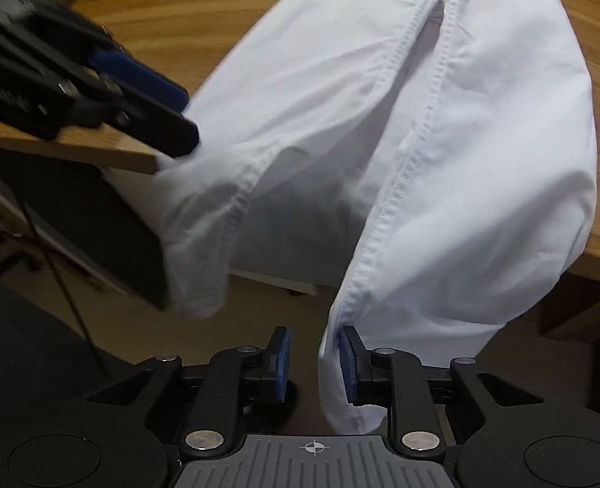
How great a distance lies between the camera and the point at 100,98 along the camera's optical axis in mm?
126

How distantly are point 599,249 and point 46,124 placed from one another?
0.260m

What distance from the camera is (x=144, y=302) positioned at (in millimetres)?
978

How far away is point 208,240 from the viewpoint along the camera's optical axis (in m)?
0.194

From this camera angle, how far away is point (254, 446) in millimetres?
56

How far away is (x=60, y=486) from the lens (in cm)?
3.9

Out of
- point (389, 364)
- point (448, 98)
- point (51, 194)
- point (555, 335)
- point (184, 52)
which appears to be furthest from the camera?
point (555, 335)

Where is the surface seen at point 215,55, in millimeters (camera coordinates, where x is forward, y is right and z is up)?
(252, -66, 144)

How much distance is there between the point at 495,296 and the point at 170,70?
271mm

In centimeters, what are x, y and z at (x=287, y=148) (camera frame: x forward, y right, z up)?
(17.2, -0.6, 4.5)

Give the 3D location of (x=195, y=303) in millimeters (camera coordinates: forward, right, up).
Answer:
(223, -65, -37)

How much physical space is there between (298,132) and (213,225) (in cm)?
6.4

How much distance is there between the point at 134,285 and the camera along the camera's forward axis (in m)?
0.838

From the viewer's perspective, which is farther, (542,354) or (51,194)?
(542,354)

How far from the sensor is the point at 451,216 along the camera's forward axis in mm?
156

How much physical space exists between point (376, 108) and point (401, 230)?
0.072 metres

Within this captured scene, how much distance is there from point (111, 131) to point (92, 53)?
96 mm

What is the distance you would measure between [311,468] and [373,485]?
1.0cm

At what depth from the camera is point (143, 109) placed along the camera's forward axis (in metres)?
0.143

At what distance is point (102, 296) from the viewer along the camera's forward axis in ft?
3.306

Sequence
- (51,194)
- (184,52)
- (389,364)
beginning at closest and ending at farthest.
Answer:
(389,364) → (184,52) → (51,194)

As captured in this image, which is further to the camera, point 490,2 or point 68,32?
point 490,2

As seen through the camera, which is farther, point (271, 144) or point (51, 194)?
point (51, 194)
